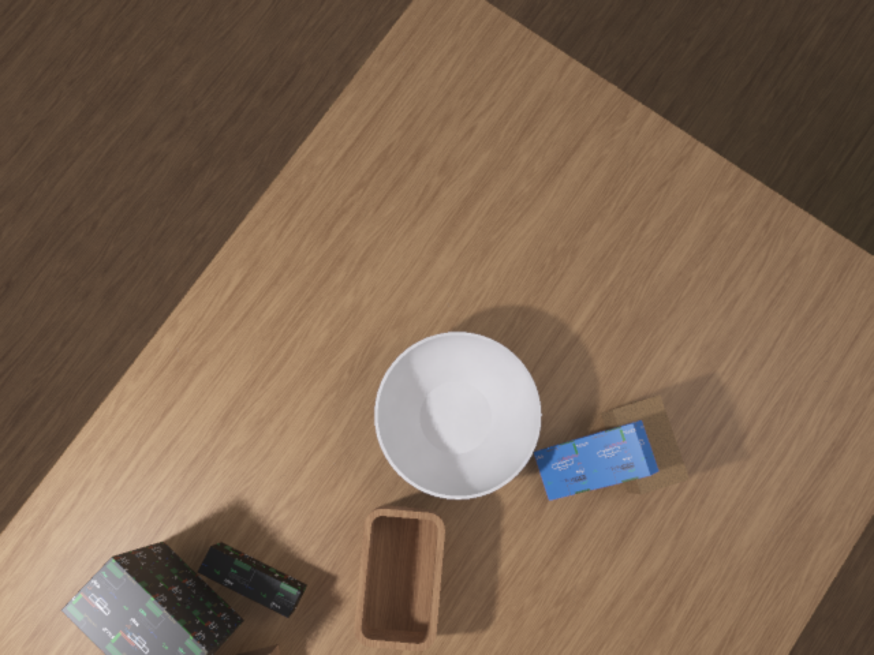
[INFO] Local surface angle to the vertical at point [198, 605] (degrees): 0
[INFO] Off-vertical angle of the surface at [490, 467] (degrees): 41
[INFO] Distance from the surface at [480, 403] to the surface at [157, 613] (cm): 48.5
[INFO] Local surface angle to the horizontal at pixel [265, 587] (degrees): 0
